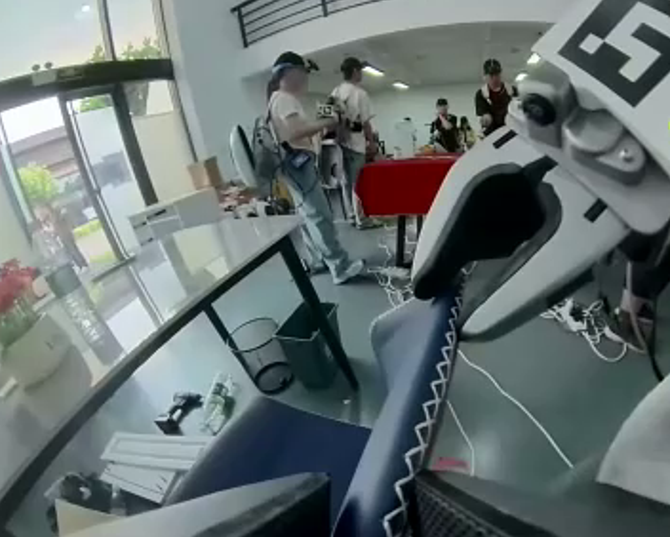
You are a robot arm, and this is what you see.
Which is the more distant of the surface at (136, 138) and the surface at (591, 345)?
surface at (136, 138)
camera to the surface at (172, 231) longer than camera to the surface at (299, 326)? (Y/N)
Y
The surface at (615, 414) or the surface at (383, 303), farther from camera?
surface at (383, 303)
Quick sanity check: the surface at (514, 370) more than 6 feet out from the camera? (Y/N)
N
